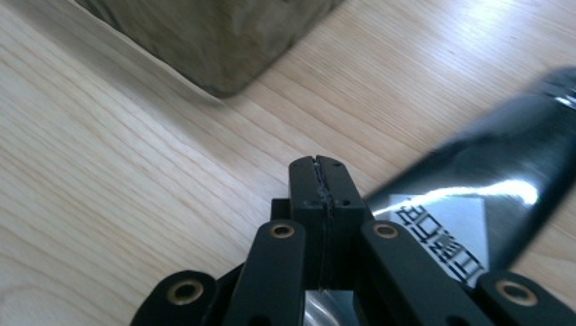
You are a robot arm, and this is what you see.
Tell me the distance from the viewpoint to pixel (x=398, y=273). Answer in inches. 2.2
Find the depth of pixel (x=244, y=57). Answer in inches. 4.6
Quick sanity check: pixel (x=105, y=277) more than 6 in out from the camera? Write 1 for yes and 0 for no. 0
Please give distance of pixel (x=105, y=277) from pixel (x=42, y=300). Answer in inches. 0.7
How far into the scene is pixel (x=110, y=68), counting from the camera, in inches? 5.5
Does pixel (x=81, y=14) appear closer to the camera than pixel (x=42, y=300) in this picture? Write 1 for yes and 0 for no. 0
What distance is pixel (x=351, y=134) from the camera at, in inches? 5.3
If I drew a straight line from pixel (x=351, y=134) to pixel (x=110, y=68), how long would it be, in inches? 4.5
